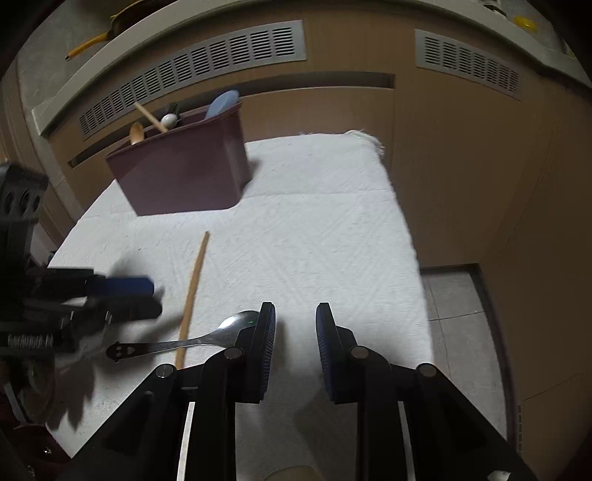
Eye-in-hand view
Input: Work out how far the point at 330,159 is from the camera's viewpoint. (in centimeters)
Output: about 30.0 centimeters
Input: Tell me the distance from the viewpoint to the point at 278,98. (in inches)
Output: about 13.3 inches
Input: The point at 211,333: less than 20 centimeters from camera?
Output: yep
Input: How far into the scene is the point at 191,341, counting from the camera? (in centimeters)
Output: about 14.6 centimeters
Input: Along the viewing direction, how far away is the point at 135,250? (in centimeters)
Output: about 22.5 centimeters
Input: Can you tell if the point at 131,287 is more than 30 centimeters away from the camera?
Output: nope
